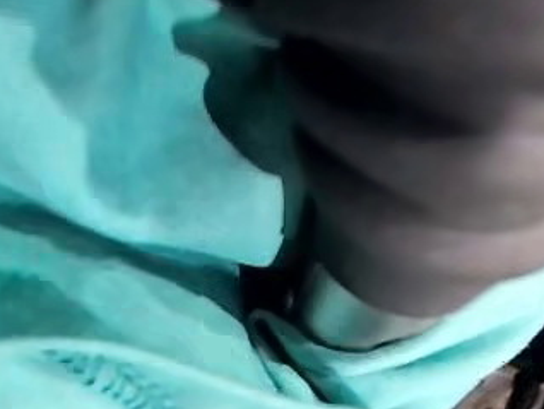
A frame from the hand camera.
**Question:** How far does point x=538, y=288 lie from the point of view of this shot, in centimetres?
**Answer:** Approximately 8.6 centimetres

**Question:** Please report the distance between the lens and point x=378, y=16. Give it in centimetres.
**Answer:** Approximately 6.7 centimetres

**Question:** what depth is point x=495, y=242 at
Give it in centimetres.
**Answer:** Approximately 7.7 centimetres

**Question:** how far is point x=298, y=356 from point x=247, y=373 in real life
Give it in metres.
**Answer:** Approximately 0.008 metres

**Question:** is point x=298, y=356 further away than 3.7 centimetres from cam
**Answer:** Yes

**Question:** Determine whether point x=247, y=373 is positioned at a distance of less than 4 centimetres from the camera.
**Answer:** No

